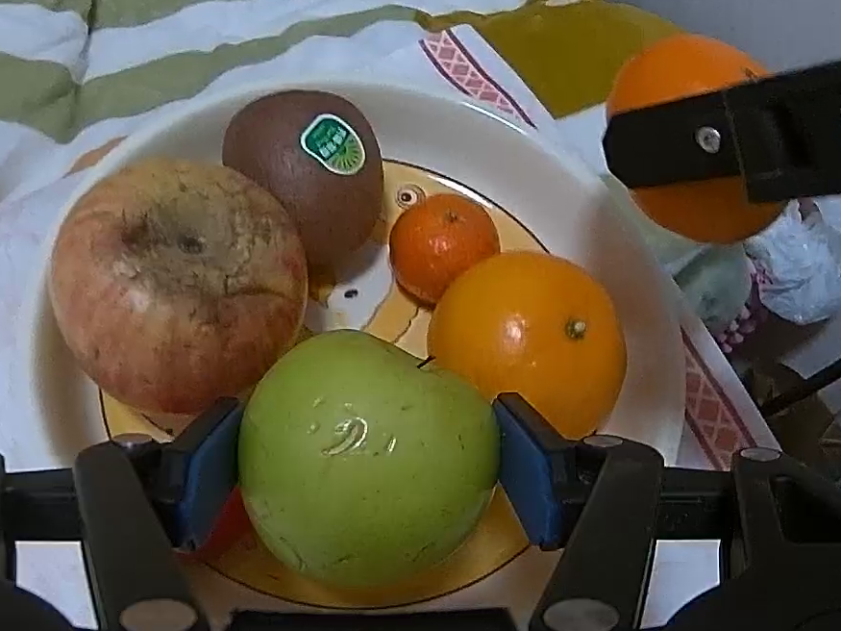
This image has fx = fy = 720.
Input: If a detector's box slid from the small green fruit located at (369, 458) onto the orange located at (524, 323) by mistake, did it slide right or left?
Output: Right.
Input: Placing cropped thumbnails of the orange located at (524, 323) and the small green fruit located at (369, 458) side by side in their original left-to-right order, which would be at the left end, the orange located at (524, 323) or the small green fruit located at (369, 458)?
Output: The small green fruit.
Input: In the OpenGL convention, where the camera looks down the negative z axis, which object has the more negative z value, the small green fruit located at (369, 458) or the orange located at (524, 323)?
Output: The orange.
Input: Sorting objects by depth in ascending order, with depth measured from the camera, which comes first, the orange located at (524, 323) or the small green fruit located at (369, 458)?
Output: The small green fruit.
